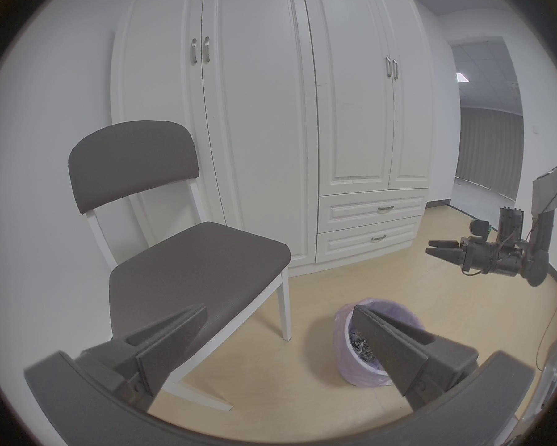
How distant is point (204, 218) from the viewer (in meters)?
0.557

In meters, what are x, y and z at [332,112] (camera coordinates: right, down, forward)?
(0.207, -0.430, 0.531)

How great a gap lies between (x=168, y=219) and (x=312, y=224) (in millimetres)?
630

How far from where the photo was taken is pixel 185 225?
61.7 cm

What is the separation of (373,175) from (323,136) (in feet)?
1.021

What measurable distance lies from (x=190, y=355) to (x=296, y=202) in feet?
1.981

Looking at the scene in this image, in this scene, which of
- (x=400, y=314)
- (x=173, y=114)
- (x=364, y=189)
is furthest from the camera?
(x=364, y=189)

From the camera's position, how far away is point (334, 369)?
1.335ft

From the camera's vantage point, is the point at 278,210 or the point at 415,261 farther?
the point at 415,261

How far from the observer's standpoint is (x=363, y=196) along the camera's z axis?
0.704m

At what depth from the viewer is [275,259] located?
1.069ft

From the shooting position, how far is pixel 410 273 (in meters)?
0.750

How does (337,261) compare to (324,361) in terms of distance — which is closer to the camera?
(324,361)

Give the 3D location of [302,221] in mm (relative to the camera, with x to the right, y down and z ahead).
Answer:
(108, -9, 709)

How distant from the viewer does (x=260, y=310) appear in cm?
67.5

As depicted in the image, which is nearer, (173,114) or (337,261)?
(173,114)

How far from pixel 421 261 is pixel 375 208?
56.4cm

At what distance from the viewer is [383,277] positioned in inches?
30.32

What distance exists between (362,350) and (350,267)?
60.8 cm

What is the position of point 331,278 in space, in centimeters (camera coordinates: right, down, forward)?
(29.0, 30.1, 82.6)

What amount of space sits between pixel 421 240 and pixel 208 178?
1.523m

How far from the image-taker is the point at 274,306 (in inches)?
27.21

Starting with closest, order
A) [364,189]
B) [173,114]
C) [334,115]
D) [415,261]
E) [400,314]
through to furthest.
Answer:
[400,314] < [173,114] < [334,115] < [364,189] < [415,261]
